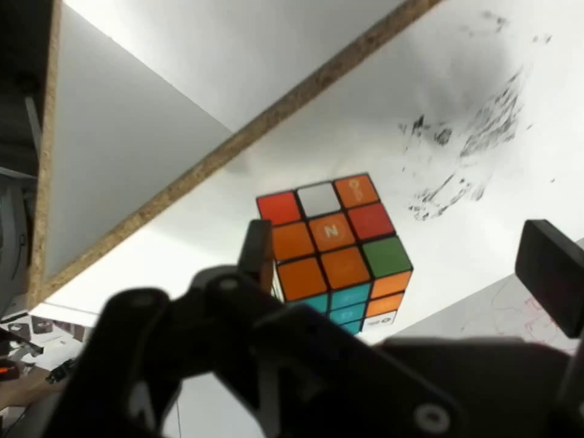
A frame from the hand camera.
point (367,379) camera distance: 2.8 inches
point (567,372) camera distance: 2.9 inches
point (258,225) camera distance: 5.8 inches
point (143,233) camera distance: 8.9 inches
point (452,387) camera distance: 3.1 inches
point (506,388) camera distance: 3.1 inches
